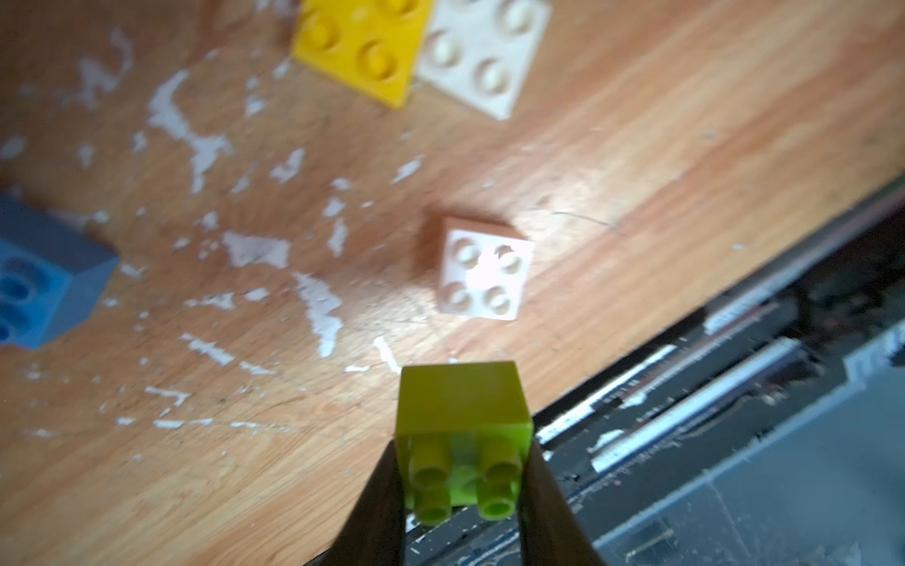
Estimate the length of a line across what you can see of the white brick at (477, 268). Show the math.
True size ≈ 3.4 cm
Edge pixels: (440, 263), (527, 276)
Size in the image = √((527 − 440)² + (276 − 263)²) = 88 px
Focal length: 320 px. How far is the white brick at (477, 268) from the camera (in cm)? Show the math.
Depth = focal length × true size / size in the image = 320 × 3.4 / 88 = 12.4 cm
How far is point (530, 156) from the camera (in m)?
0.13
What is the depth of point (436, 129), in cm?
11.8
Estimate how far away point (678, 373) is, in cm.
18.8
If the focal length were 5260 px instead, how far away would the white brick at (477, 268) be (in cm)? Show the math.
Depth = focal length × true size / size in the image = 5260 × 3.4 / 88 = 203.2 cm
